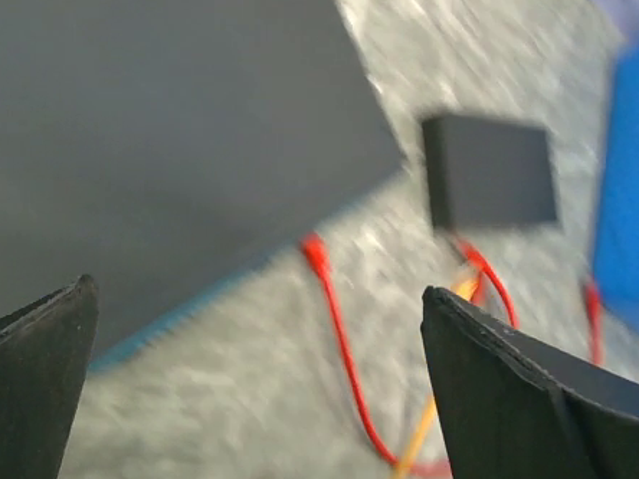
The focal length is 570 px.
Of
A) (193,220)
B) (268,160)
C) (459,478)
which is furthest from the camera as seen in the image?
(268,160)

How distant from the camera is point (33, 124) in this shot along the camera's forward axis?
0.240 metres

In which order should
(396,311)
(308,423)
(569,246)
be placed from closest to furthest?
(308,423) → (396,311) → (569,246)

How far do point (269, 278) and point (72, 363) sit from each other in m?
0.234

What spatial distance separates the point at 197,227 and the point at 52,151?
7.8 cm

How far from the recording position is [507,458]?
97 millimetres

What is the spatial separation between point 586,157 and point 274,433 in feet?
1.592

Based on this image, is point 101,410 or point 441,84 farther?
point 441,84

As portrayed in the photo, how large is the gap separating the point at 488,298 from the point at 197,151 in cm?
31.3

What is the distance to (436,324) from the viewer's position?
0.139 meters

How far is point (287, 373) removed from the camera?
362 millimetres

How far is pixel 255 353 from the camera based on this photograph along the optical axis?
0.349 m

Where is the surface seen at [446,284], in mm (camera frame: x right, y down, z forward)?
(104, 36, 470)

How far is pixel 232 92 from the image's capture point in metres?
0.307

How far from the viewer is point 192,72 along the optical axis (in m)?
0.293

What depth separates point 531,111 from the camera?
58.3cm

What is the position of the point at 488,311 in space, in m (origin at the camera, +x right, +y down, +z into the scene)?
(0.146, 0.062, 0.499)

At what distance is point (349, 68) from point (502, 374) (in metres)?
0.299

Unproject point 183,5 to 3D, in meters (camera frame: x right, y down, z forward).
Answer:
(-0.073, -0.125, 0.294)

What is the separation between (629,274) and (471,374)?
1.755 ft

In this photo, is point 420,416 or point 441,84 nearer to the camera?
point 420,416

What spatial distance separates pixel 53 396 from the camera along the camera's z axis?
118 mm
